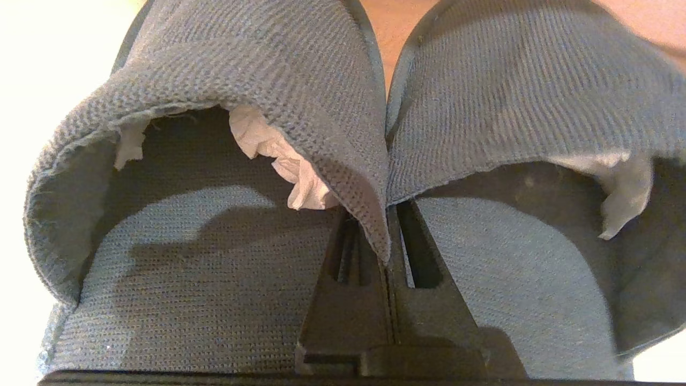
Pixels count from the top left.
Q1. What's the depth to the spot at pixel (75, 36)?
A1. Around 43.0 centimetres.

